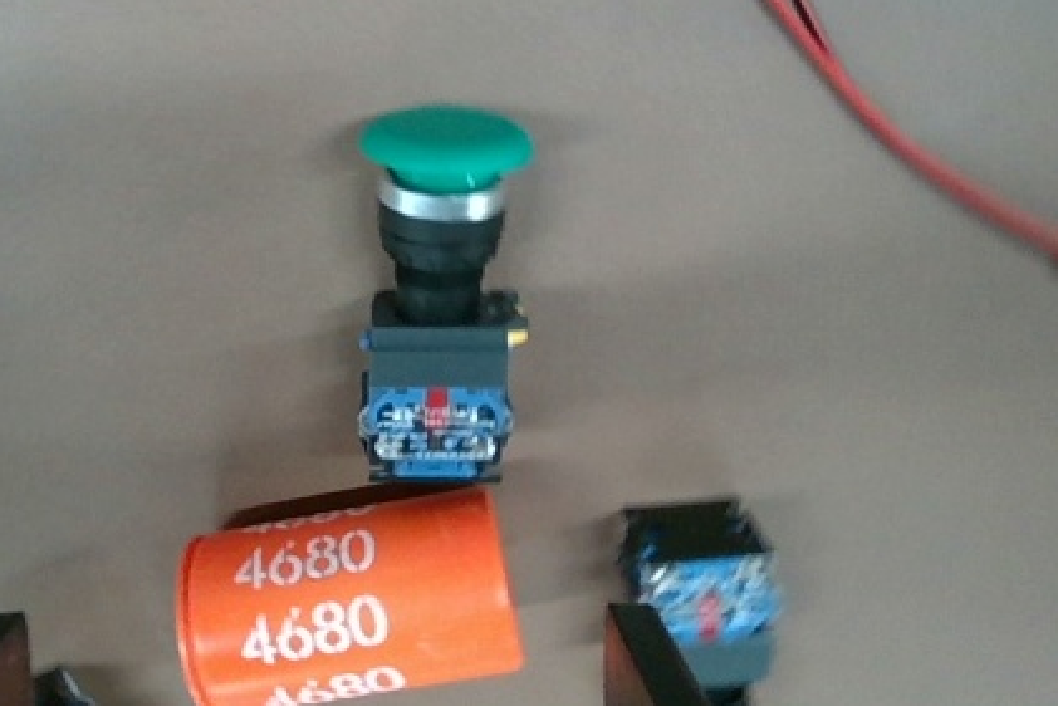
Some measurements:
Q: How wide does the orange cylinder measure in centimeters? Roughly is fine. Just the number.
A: 5
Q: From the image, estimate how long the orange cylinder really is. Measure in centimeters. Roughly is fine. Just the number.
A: 8
